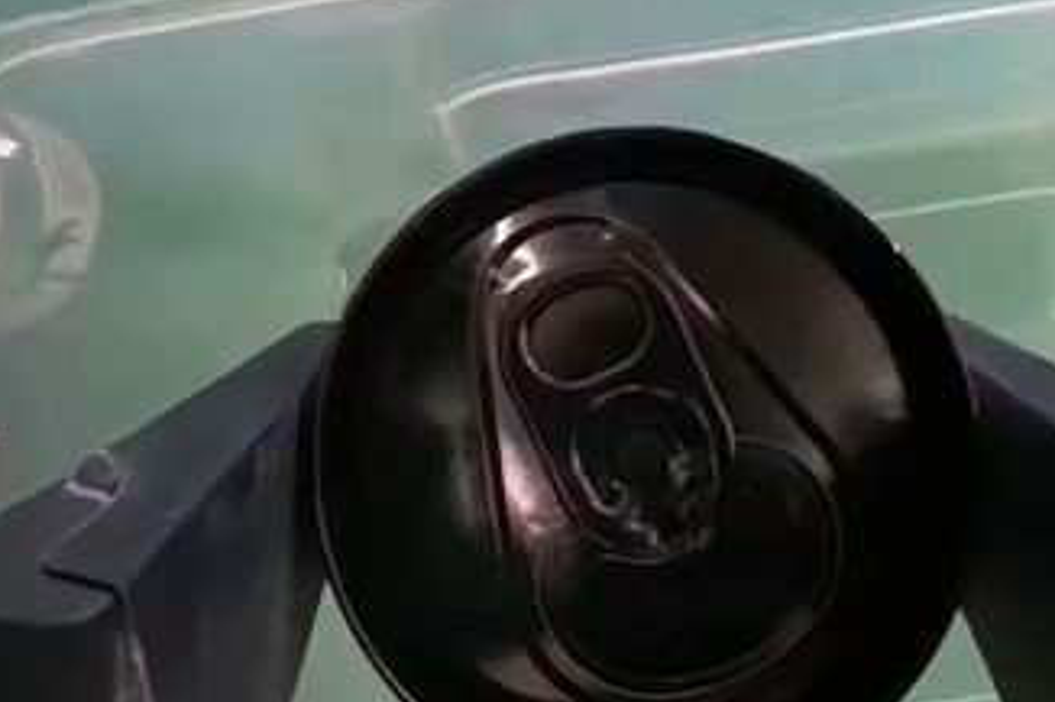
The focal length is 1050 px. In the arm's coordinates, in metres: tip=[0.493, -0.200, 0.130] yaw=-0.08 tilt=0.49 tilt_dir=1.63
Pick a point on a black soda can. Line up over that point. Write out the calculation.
Black soda can: at (639, 415)
Where the gripper would land: (647, 381)
Offset right in the picture ~ -0.002 m
Offset up in the picture ~ -0.002 m
Picture right, in the arm's axes = (cos(yaw), sin(yaw)) = (cos(-0.08), sin(-0.08)) = (0.997, -0.080)
Picture up, in the arm's axes = (-sin(yaw), cos(yaw)) = (0.080, 0.997)
Move = offset right * picture right + offset up * picture up = -0.002 * (0.997, -0.080) + (-0.002) * (0.080, 0.997) = (-0.002, -0.002) m
Goal = tip + move = (0.493, -0.200) + (-0.002, -0.002) = (0.491, -0.202) m
Length of the move = sqrt((-0.002)**2 + (-0.002)**2) = 0.003 m
Lined up before moving (within 0.02 m)? 0.003 < 0.02, so yes
